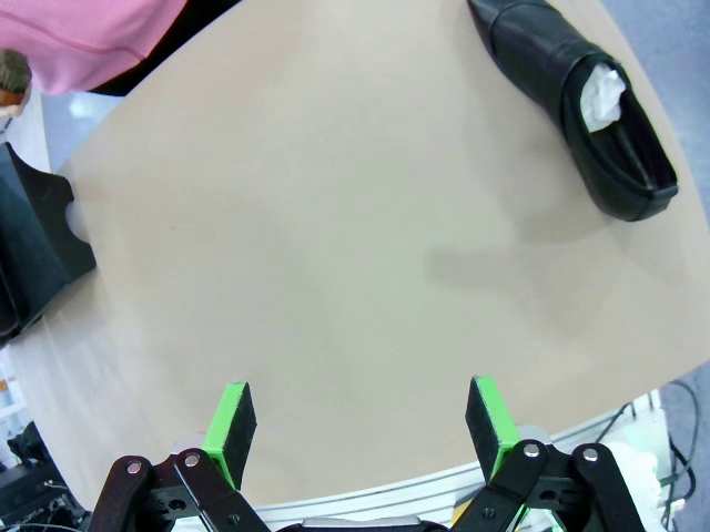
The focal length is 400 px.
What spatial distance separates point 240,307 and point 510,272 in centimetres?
29.4

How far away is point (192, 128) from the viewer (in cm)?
43.5

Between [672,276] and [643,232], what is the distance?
5.7 centimetres

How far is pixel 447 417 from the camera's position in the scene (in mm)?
395

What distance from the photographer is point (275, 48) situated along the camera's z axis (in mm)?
393

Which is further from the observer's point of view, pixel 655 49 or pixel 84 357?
pixel 655 49

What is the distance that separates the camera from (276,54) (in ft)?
1.293

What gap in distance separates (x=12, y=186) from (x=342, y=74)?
1.606 feet

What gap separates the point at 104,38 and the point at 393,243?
545 millimetres

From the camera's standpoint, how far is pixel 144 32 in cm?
51.9

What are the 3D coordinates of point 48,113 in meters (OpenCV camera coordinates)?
(-1.816, -0.952, 1.744)

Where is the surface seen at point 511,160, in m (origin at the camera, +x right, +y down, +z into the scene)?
(0.146, -0.106, 0.346)

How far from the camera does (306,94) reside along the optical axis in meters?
0.392

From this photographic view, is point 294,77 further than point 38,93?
No

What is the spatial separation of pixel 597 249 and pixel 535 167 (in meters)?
0.098

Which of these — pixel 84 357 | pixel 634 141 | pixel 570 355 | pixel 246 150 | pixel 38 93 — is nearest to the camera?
pixel 634 141

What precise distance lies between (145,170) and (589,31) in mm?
542

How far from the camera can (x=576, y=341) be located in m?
0.349

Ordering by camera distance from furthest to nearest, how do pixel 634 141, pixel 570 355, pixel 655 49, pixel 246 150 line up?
1. pixel 655 49
2. pixel 246 150
3. pixel 570 355
4. pixel 634 141

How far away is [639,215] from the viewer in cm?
25.9

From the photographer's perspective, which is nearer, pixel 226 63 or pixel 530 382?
pixel 530 382

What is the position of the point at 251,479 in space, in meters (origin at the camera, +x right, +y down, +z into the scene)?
(-0.140, 0.276, 0.482)

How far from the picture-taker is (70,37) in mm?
421
